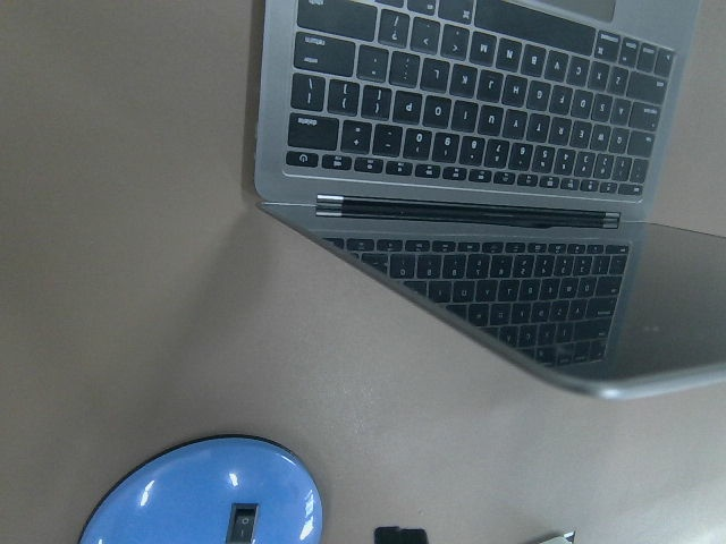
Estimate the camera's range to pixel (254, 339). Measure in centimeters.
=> about 29.3 cm
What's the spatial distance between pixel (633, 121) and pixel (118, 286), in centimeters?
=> about 34.3 cm
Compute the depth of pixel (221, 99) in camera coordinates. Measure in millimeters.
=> about 252 mm
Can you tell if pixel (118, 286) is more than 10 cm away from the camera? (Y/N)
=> Y
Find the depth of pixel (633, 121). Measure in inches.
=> about 14.3 in
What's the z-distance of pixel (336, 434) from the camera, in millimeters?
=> about 336 mm
